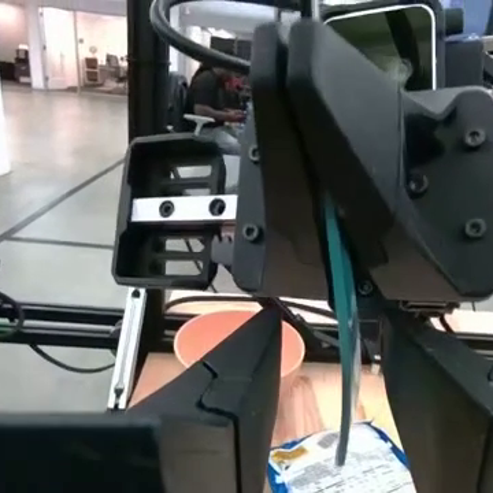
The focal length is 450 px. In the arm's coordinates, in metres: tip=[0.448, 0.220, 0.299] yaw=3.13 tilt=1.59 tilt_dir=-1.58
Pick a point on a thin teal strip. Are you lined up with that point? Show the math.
Thin teal strip: at (340, 296)
Where the gripper would land, going straight down: (332, 324)
Offset right in the image: about 0.002 m
Offset up in the image: about 0.007 m
Image right, in the arm's axes = (cos(yaw), sin(yaw)) = (cos(3.13), sin(3.13)) = (-1.000, 0.012)
Image up, in the arm's axes = (-sin(yaw), cos(yaw)) = (-0.012, -1.000)
Move = offset right * image right + offset up * image up = 0.002 * (-1.000, 0.012) + 0.007 * (-0.012, -1.000) = (-0.002, -0.007) m
Goal = tip + move = (0.448, 0.220) + (-0.002, -0.007) = (0.446, 0.213) m
Distance to move = sqrt((-0.002)^2 + (-0.007)^2) = 0.007 m
Lined up (within 0.02 m)? 0.007 < 0.02, so yes
